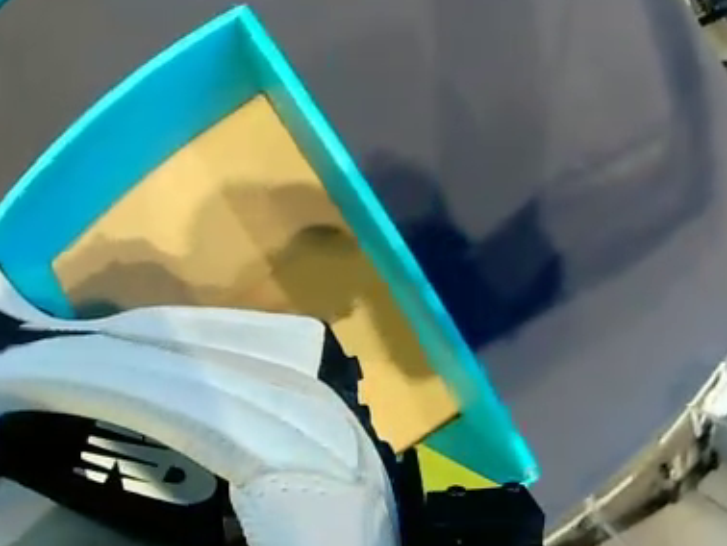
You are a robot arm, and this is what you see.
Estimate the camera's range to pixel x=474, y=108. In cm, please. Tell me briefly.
The camera is separated from pixel x=474, y=108 by 36.3 cm.
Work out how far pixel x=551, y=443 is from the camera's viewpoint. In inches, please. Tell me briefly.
In camera coordinates, pixel x=551, y=443 has a depth of 15.6 in.
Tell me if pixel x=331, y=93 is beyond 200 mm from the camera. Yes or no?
Yes
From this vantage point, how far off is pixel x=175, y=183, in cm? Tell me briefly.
The range from the camera to pixel x=175, y=183 is 33.6 cm.
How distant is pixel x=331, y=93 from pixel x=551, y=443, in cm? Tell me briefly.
The actual distance between pixel x=551, y=443 and pixel x=331, y=93 is close to 43.4 cm.
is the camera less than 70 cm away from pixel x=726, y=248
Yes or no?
Yes
